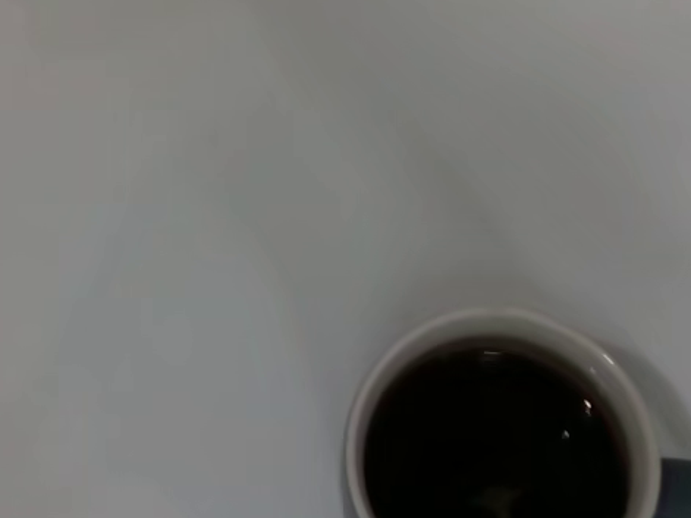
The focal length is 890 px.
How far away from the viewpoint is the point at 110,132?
0.369 metres

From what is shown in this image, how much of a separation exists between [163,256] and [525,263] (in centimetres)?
13.9

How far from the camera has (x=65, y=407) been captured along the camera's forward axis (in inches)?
12.92

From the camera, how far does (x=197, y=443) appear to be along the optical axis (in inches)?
12.53

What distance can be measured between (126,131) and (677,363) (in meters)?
0.232

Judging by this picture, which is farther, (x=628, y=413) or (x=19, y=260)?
(x=19, y=260)

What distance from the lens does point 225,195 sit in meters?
0.353

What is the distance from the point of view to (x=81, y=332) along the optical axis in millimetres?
338

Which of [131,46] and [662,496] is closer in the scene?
[662,496]

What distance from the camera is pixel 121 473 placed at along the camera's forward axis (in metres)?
0.317

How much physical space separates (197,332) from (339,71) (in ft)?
0.404

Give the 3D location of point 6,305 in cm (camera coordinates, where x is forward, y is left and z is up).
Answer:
(34.5, 13.1, -1.8)

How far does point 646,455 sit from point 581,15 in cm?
20.8

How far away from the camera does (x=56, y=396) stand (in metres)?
0.330

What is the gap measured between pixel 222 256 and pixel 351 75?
93 mm

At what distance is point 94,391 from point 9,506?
0.049m

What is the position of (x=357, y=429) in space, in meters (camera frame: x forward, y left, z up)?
(0.233, -0.003, -0.045)

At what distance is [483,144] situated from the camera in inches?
13.80

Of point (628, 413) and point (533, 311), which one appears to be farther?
point (533, 311)

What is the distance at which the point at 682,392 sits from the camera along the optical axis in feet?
1.012

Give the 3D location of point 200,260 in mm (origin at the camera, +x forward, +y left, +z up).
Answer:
(344, 56, -1)
